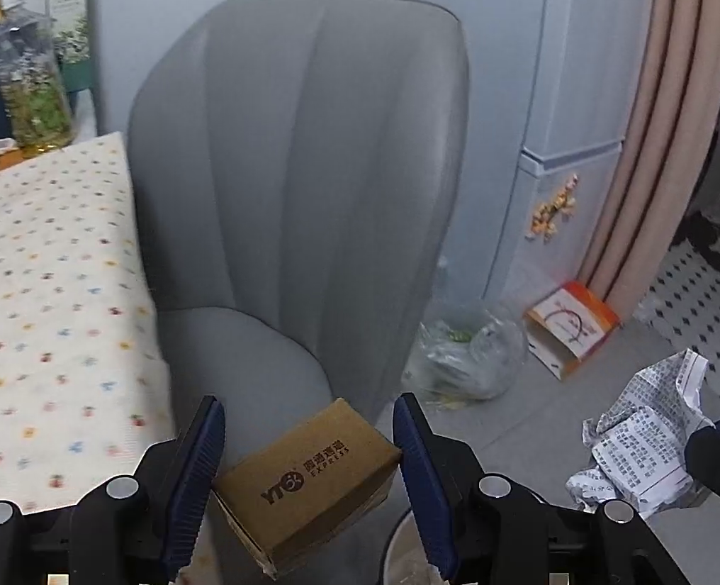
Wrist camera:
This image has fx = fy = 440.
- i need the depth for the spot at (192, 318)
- 25.2 inches
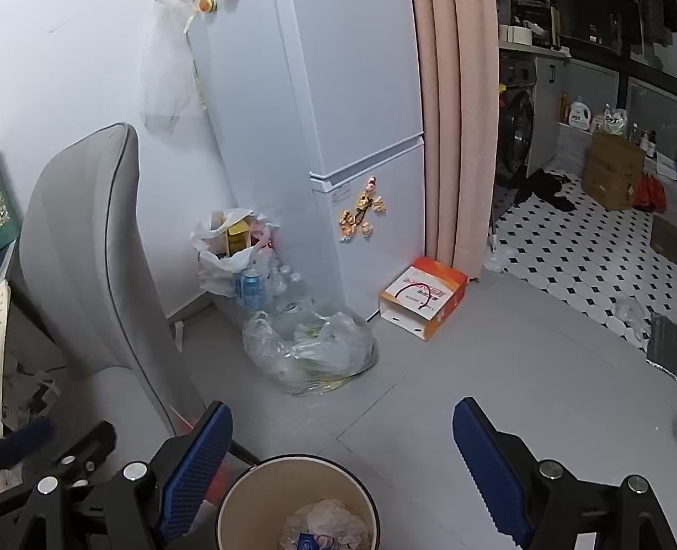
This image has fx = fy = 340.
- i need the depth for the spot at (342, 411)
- 37.1 inches
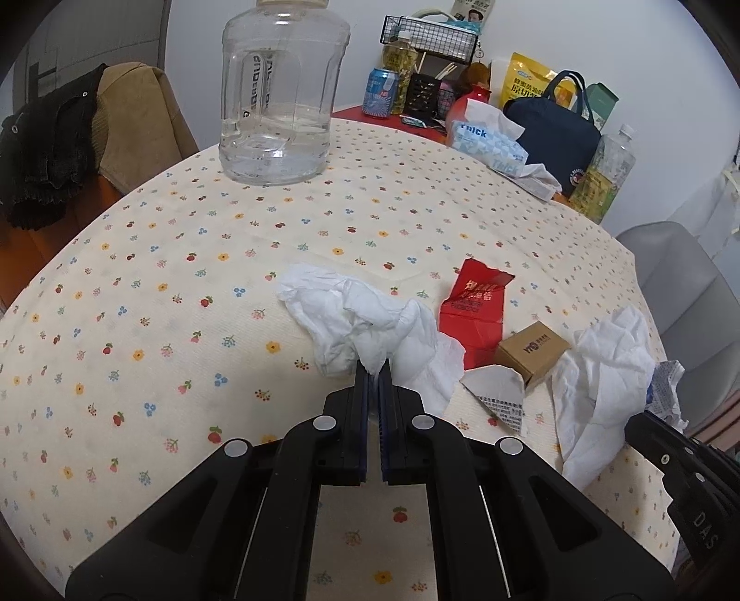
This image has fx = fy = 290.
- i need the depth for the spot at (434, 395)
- 5.0 inches
